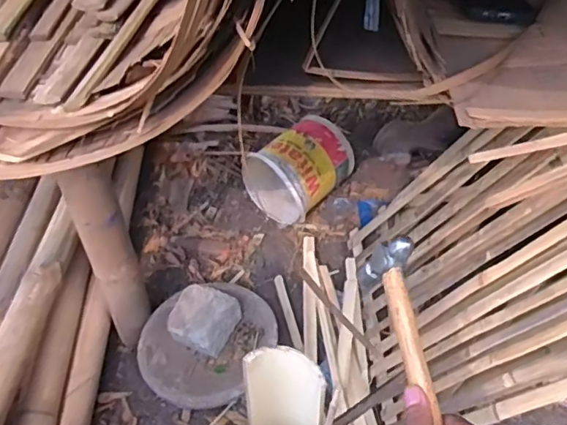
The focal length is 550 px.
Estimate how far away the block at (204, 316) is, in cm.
101.3
